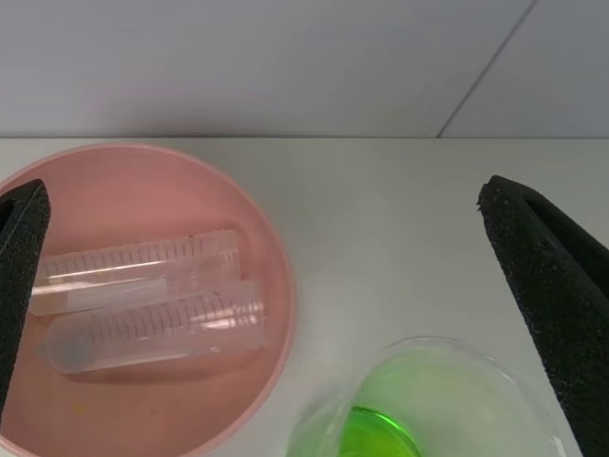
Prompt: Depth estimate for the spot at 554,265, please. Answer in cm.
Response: 9.9 centimeters

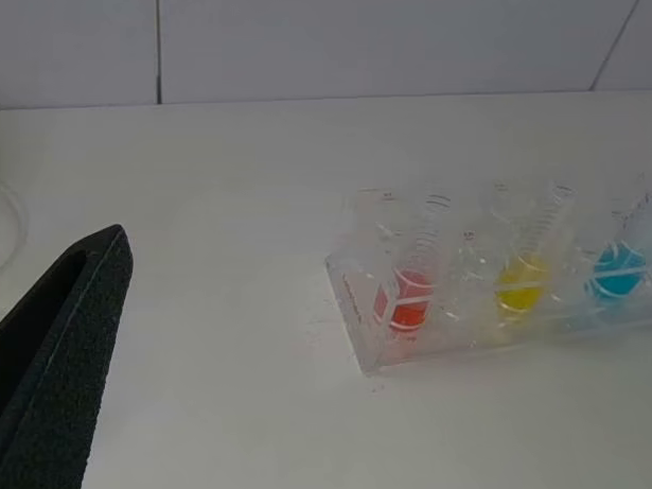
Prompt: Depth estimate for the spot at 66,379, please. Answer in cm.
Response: 9.1 centimeters

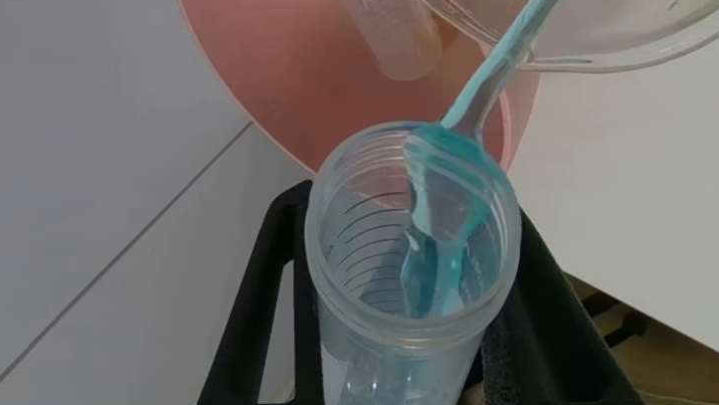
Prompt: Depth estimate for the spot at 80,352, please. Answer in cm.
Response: 39.3 centimeters

